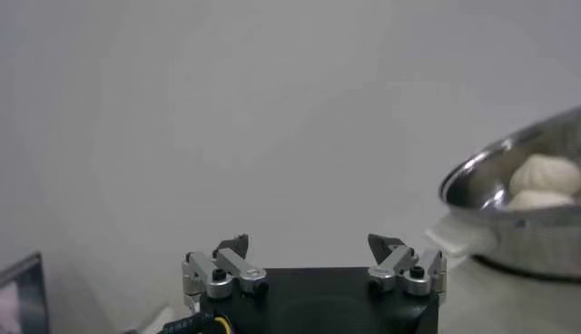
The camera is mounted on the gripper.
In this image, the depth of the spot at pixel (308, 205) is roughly 67.5 centimeters.
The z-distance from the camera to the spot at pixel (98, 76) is 67.7 centimeters.
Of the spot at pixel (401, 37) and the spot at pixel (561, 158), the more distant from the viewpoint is the spot at pixel (401, 37).
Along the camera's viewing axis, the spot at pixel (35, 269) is 64.9 centimeters out.
